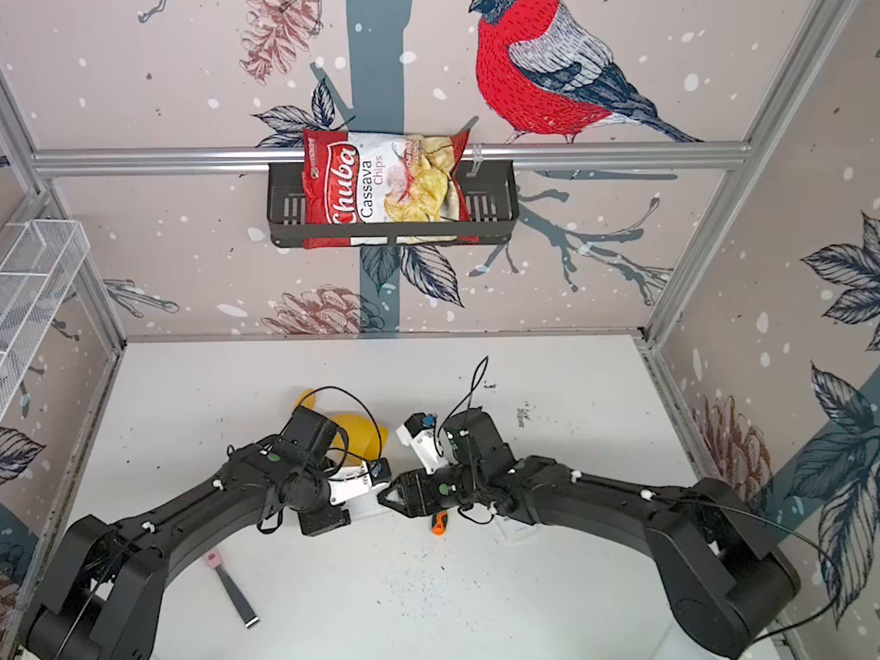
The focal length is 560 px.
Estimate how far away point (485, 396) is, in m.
1.134
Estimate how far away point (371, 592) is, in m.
0.881
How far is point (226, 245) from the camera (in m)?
1.115
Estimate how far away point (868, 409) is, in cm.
74.0
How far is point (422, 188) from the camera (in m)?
0.883
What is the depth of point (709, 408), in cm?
109.2
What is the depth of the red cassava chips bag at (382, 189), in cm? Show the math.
Edges: (303, 189), (460, 189)
True span: about 24.8 cm
Span in the image = 460 - 303 = 157 px
Depth = focal length * true span / span in the image = 560 * 24.8 / 157 = 88.5 cm
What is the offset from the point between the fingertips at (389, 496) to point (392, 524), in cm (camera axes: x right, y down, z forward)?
0.8, 5.8, 5.3
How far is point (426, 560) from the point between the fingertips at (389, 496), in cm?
12.3
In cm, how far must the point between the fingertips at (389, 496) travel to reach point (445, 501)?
12.4
